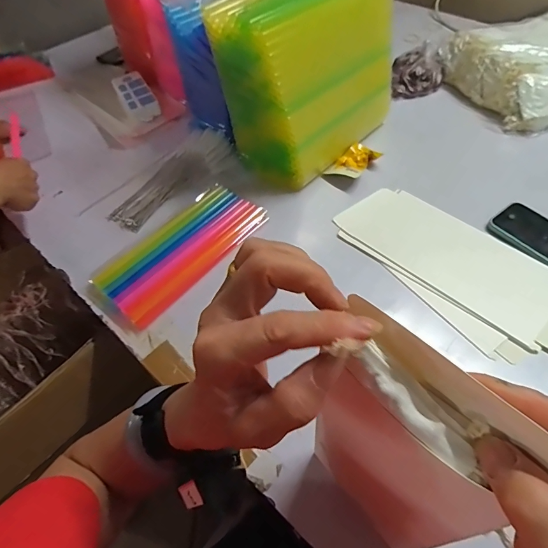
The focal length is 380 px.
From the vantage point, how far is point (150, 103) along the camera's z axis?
85.3 cm

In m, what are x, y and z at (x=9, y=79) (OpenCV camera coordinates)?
(-0.666, -0.490, 0.983)

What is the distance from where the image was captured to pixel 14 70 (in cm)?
98.5

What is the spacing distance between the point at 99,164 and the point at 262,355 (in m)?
0.745

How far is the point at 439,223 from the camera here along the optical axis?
2.036 ft

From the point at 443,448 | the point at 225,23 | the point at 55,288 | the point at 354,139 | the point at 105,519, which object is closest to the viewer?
the point at 443,448

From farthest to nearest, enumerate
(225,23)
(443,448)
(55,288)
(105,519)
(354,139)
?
(354,139)
(55,288)
(225,23)
(105,519)
(443,448)

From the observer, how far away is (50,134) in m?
0.861

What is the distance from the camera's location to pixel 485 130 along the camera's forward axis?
76.4cm

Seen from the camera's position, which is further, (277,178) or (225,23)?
(277,178)

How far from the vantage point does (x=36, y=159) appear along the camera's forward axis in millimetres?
796

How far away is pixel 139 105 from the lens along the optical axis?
0.851 metres

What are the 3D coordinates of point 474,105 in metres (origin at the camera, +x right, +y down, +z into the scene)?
(0.424, -0.356, 0.804)

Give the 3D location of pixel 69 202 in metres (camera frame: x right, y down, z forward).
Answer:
(-0.385, -0.134, 0.731)

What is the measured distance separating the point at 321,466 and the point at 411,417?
0.943 ft

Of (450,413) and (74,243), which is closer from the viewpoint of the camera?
(450,413)

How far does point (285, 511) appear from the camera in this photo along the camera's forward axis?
1.322ft

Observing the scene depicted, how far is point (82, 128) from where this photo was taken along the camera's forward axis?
0.861 metres

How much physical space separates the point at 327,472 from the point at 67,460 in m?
0.258

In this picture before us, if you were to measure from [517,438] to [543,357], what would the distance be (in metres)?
0.395

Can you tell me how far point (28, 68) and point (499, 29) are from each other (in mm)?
1134

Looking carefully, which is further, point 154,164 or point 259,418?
point 154,164

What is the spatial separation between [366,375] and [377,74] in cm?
64.5
